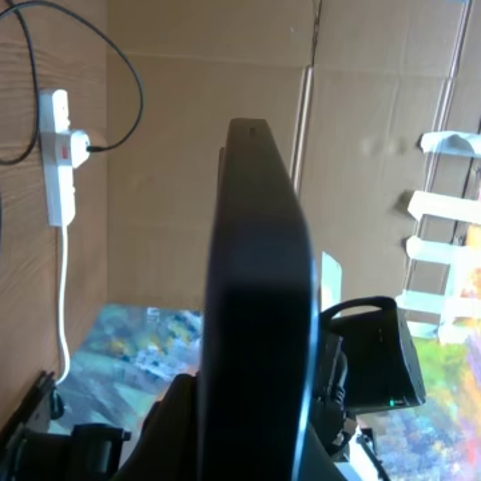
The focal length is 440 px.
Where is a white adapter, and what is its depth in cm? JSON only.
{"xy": [64, 140], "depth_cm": 62.9}
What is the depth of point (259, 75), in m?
0.954
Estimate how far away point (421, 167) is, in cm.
100.3
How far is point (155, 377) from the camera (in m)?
1.192
